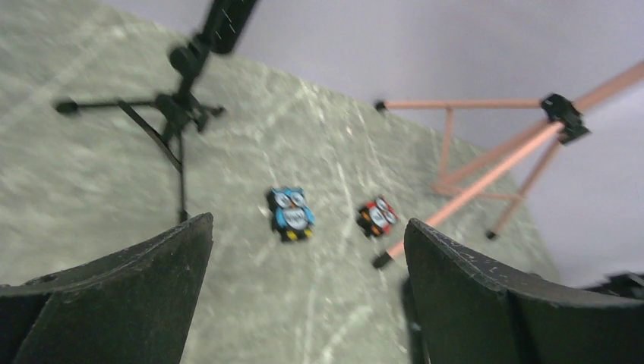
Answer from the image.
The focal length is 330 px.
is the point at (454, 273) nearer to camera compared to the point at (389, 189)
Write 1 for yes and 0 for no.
1
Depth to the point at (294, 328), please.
About 363 mm
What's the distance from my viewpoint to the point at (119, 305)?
About 80 mm
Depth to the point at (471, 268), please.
About 88 mm
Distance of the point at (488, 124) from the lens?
About 818 mm
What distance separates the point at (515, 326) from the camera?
About 64 mm
